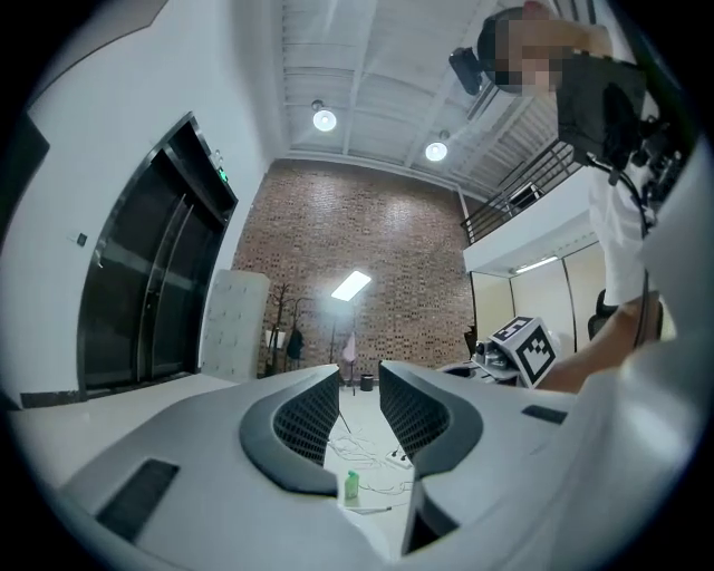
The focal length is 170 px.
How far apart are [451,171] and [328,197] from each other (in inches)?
152.80

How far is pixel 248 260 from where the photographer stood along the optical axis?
9.940 feet

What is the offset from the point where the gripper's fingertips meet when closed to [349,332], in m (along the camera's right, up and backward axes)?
(-0.170, -0.885, -2.892)

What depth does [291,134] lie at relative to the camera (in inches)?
143.76

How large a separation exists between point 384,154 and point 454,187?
8.339 ft

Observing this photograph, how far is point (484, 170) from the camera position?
12.917 ft

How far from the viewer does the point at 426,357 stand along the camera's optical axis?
310.0 cm

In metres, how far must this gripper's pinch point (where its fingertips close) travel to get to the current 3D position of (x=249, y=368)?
3.04

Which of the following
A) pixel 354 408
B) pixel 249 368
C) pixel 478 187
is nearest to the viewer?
pixel 354 408

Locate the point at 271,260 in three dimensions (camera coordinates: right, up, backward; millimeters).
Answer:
(-1726, 425, -3117)

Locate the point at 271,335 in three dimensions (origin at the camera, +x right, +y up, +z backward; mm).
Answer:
(-1396, -860, -2465)

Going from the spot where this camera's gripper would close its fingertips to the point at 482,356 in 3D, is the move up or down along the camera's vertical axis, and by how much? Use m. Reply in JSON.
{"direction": "down", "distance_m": 0.055}

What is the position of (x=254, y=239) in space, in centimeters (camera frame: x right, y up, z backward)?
(-218.2, 89.8, -316.9)

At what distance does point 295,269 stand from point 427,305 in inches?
111.07

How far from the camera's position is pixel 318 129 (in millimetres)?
3557

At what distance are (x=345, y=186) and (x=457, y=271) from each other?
11.577 feet

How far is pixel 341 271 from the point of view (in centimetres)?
330.1

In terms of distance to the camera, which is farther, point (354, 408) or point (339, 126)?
point (339, 126)

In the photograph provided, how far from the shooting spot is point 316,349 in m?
2.83

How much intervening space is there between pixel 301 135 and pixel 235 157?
2.37 meters

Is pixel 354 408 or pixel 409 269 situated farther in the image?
pixel 409 269

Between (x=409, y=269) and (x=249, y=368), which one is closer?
(x=249, y=368)

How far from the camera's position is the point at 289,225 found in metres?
3.38

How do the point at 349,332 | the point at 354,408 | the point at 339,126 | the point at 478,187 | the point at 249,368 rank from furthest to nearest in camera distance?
the point at 478,187 > the point at 339,126 > the point at 349,332 > the point at 249,368 > the point at 354,408

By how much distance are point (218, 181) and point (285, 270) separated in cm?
200.6

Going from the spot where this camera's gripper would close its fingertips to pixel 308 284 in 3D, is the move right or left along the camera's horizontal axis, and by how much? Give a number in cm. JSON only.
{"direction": "left", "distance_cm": 95.8}

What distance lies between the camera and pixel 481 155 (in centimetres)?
344.6
